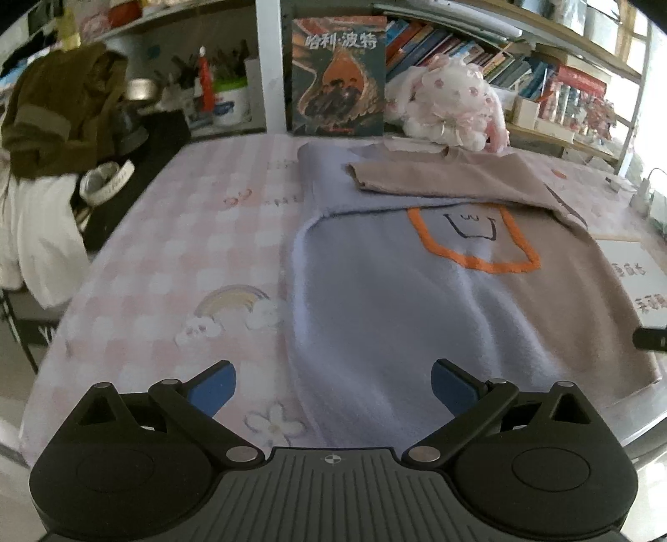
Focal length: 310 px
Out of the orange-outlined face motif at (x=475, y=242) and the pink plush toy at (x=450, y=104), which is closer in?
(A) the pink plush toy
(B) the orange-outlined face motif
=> B
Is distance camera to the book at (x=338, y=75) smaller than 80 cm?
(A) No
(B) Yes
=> B
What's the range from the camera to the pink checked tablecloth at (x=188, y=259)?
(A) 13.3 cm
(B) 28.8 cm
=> B
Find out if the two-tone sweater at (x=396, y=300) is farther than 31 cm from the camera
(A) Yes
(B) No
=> B
